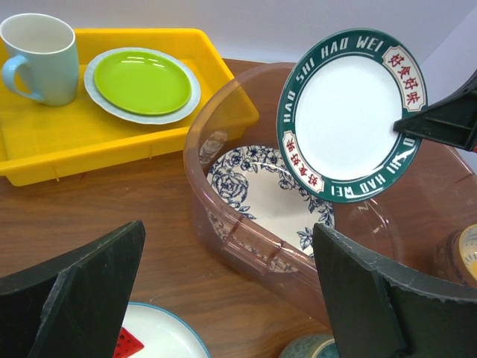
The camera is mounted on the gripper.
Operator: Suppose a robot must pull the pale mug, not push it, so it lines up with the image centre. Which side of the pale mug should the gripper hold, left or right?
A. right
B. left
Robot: A. right
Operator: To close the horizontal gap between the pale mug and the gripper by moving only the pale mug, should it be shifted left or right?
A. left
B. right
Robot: B. right
